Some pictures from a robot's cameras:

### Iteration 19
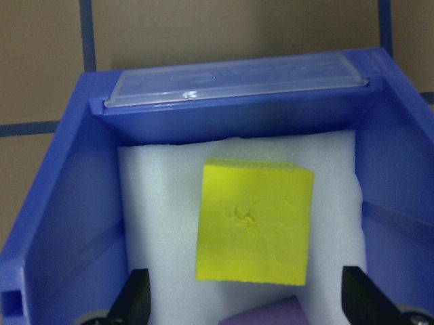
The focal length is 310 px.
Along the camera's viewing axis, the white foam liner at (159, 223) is 22.7 centimetres out.
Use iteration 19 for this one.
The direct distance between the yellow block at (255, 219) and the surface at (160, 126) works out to 9.0 centimetres.

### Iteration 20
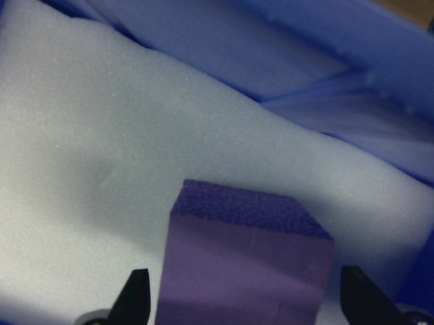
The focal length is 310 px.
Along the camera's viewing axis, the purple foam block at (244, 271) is 11.4 centimetres out.
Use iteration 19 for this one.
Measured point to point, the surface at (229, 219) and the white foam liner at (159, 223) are 8.1 centimetres apart.
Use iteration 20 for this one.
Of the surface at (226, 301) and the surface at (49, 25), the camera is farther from the surface at (49, 25).
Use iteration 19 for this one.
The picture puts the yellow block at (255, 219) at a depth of 16.3 centimetres.
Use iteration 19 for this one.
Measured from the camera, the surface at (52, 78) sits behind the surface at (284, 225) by 9.3 centimetres.
